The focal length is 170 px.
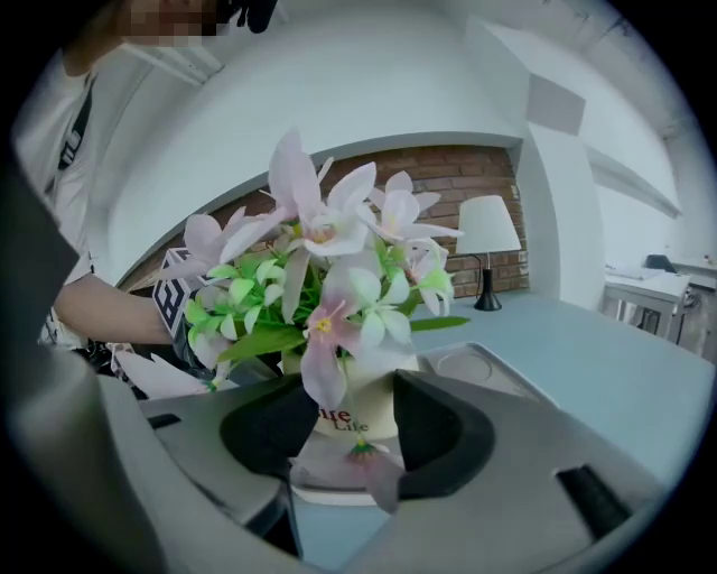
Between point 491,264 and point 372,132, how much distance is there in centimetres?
71.2

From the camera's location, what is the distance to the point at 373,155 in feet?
2.020

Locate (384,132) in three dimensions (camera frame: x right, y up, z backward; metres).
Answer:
(0.097, 0.547, -0.475)

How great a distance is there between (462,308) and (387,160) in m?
0.669

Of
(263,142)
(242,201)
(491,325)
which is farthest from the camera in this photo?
(242,201)

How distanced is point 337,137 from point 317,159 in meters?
0.119

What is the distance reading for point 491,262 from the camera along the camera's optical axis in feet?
2.044

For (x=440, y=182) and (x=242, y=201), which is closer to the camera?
(x=440, y=182)

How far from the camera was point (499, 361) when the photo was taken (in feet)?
0.773

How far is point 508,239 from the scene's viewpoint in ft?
1.237

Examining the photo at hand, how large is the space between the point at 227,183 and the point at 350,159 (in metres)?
0.576

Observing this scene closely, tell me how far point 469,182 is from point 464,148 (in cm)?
16.2

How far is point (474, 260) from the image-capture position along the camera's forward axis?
636 millimetres

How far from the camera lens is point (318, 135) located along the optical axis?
1.664ft

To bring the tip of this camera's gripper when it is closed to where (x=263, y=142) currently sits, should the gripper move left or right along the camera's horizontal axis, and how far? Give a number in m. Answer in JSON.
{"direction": "left", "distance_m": 0.396}

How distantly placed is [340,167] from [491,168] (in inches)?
26.69

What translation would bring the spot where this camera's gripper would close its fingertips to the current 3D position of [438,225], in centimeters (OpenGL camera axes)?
(34.2, 30.3, -53.0)

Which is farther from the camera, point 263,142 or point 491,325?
point 263,142

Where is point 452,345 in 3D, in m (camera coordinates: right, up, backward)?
(0.211, -0.133, -0.338)

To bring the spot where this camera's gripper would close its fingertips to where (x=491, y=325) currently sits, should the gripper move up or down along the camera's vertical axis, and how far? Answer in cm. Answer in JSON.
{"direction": "down", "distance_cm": 5.6}

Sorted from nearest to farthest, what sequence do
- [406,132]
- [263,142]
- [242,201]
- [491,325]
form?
[491,325], [406,132], [263,142], [242,201]

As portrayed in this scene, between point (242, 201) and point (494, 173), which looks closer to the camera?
point (494, 173)

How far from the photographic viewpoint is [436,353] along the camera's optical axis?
32.2 cm

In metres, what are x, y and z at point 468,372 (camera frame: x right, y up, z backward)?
(0.191, -0.148, -0.240)

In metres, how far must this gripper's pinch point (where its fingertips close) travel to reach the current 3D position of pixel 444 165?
0.828

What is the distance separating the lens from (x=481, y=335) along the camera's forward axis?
359mm

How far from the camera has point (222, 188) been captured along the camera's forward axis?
608 mm
